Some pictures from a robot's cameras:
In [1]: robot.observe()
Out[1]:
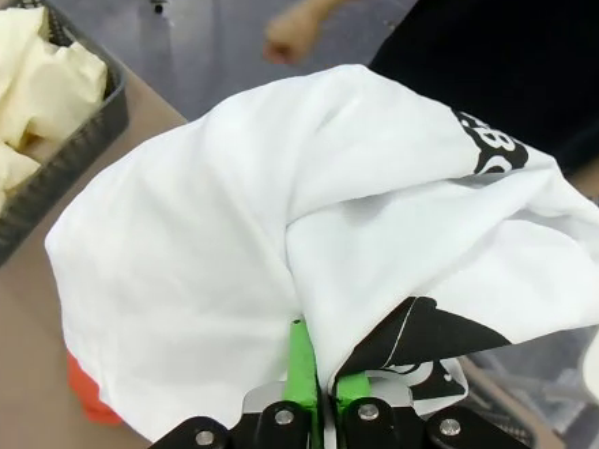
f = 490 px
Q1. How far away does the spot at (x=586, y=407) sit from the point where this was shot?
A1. 164.2 centimeters

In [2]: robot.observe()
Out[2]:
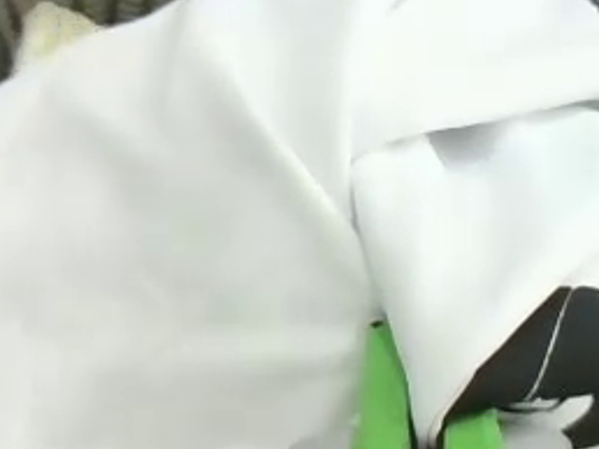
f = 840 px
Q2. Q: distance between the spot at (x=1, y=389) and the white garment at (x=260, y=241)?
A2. 8.0 centimeters

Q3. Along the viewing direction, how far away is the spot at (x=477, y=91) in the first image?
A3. 54.9 centimeters

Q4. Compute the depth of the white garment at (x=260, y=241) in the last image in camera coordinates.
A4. 15.4 centimeters

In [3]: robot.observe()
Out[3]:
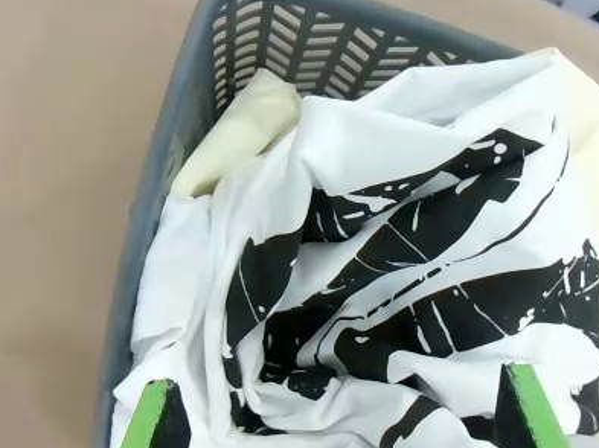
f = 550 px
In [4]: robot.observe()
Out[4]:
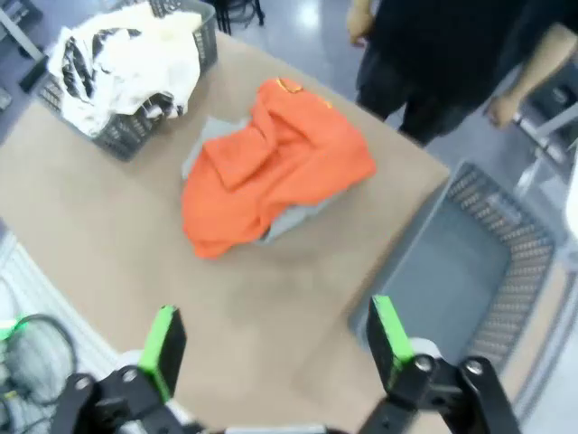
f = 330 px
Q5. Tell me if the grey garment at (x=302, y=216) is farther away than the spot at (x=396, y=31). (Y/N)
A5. N

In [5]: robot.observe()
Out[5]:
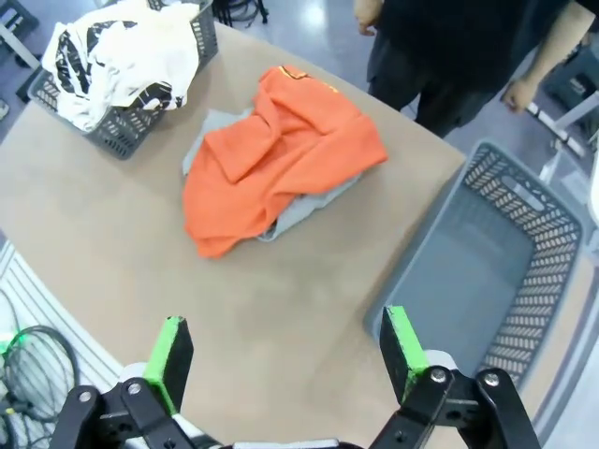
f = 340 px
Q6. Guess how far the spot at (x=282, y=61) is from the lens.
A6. 55.8 centimeters

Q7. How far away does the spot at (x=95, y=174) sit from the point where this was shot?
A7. 51.6 centimeters

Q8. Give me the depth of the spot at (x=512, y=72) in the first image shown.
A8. 49.4 centimeters

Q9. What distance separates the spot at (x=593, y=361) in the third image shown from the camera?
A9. 17.8 centimeters

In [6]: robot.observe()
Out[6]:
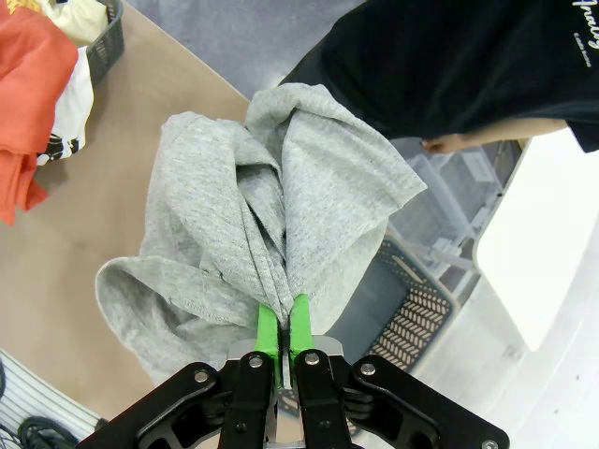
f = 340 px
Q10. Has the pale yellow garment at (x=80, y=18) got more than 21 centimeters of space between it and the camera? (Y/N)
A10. Y

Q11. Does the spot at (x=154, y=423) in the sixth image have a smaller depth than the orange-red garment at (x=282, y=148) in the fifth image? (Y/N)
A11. Y

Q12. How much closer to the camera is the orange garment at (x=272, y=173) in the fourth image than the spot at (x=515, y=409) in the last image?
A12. 75.6 centimeters

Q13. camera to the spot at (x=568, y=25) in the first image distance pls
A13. 40.4 centimeters

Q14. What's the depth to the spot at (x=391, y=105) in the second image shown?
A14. 14.6 centimeters

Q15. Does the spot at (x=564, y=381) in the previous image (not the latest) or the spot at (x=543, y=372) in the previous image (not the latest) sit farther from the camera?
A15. the spot at (x=564, y=381) in the previous image (not the latest)

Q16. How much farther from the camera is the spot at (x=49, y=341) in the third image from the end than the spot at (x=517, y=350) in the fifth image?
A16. 20.5 centimeters

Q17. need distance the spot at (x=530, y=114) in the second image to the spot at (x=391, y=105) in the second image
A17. 2.5 centimeters

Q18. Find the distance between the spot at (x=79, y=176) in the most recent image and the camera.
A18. 42.7 centimeters

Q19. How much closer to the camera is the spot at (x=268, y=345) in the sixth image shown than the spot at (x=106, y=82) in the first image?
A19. 43.6 centimeters

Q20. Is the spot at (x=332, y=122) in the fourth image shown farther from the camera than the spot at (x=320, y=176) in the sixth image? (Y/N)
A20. Y

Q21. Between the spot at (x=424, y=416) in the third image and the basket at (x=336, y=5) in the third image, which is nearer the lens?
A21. the spot at (x=424, y=416) in the third image

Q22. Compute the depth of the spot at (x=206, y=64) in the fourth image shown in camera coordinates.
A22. 55.1 centimeters

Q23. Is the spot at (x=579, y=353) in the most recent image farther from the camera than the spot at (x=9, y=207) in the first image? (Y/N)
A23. Y

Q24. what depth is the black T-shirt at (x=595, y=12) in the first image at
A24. 37.3 centimeters

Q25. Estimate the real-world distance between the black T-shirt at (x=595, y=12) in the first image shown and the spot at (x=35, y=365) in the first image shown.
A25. 74.5 centimeters

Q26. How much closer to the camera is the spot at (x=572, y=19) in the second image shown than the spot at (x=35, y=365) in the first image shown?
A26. 41.8 centimeters

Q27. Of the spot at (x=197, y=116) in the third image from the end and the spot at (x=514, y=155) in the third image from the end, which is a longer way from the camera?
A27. the spot at (x=514, y=155) in the third image from the end

